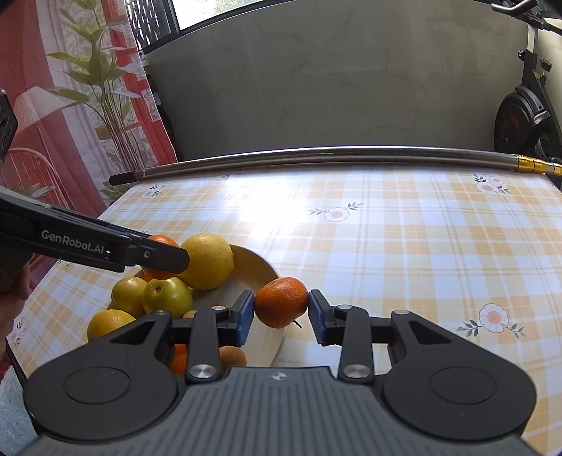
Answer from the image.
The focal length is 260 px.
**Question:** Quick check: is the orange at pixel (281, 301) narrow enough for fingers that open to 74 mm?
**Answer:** yes

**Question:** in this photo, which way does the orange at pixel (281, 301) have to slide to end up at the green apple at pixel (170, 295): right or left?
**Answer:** left

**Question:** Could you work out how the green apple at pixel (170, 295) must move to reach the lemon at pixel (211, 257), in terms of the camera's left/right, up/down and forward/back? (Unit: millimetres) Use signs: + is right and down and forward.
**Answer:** [32, -31, 20]

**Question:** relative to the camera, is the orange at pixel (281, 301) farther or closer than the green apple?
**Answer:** closer

